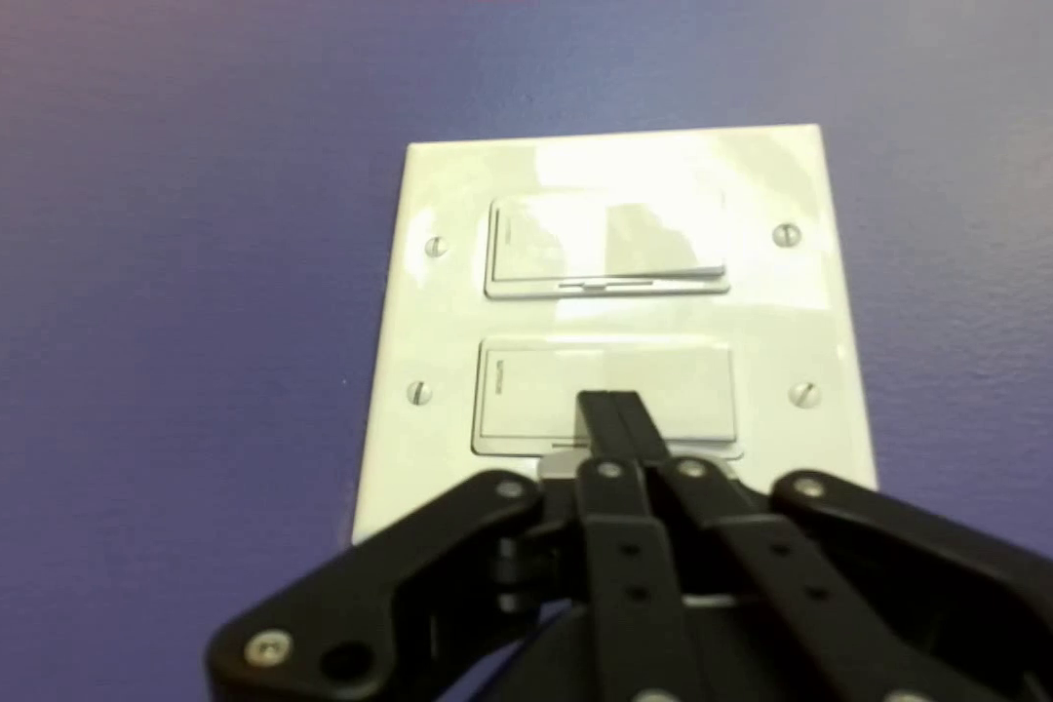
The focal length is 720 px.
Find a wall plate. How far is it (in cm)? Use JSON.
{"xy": [618, 259], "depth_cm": 19.8}
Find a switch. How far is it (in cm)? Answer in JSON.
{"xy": [536, 373], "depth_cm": 18.8}
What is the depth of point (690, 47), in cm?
23.3
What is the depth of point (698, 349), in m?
0.183
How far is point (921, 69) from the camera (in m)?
0.216
